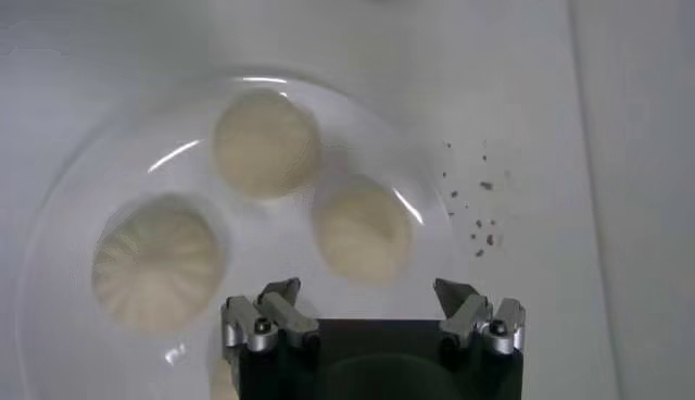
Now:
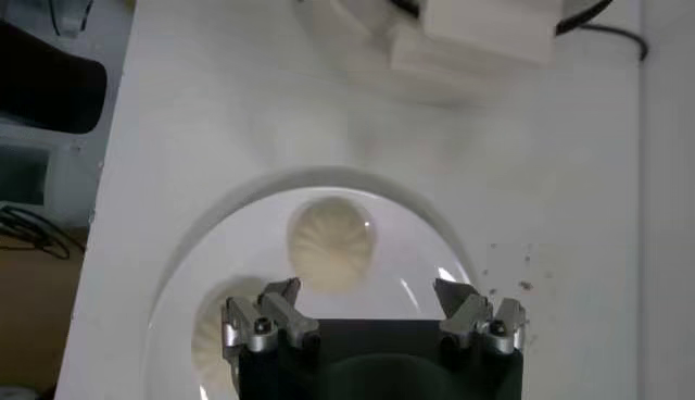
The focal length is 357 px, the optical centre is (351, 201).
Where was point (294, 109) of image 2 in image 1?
out of view
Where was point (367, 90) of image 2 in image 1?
out of view
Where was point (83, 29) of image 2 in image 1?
out of view
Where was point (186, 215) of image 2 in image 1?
[73, 116]
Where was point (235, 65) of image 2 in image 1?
out of view
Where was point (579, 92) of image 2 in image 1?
out of view
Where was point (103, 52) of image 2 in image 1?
out of view
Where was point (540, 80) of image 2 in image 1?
out of view
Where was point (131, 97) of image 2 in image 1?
out of view
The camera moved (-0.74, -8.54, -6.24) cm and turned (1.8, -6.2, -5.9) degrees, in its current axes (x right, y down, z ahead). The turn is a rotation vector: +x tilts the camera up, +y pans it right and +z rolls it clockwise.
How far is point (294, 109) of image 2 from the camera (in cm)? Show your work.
Same point in image 1: out of view, so can't triangulate
Estimated depth: about 36.9 cm
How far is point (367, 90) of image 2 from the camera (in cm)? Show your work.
Same point in image 1: out of view, so can't triangulate
Estimated depth: about 38.6 cm
